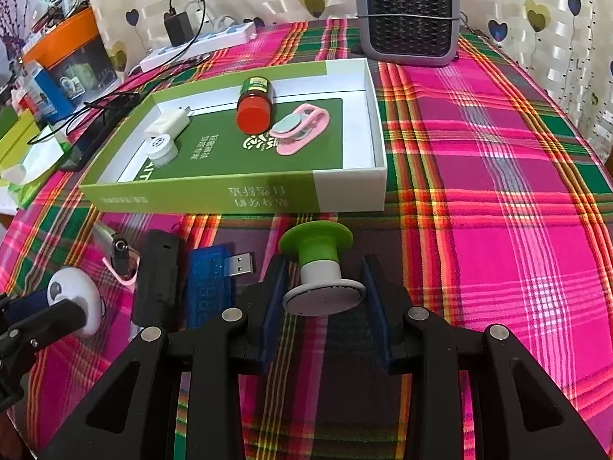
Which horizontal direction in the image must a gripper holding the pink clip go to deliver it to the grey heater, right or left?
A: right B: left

A

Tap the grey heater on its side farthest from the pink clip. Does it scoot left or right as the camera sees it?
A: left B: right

A

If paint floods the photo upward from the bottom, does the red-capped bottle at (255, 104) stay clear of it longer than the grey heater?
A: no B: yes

A

